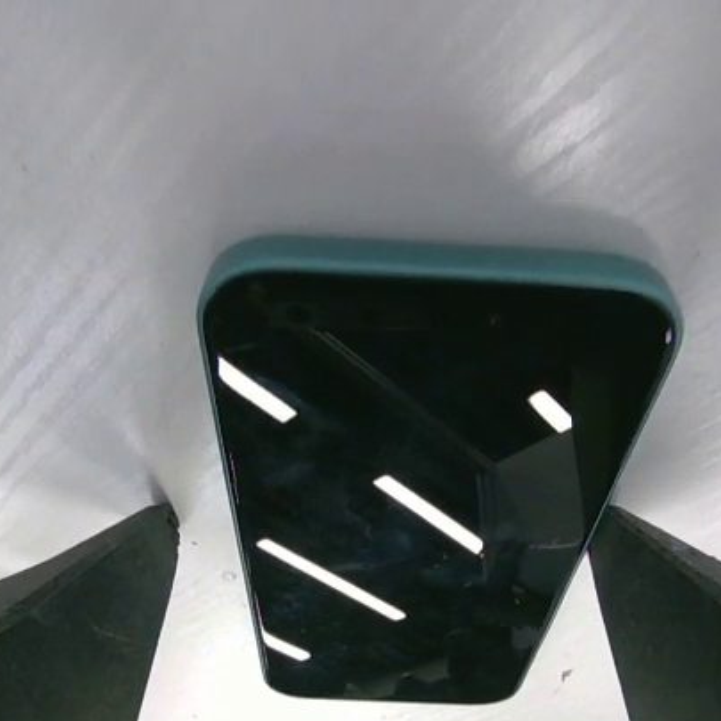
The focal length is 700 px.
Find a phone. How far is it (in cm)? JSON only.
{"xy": [431, 408], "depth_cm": 11.6}
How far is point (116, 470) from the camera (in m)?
0.142
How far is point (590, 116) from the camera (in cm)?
8.8
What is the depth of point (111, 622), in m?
0.114
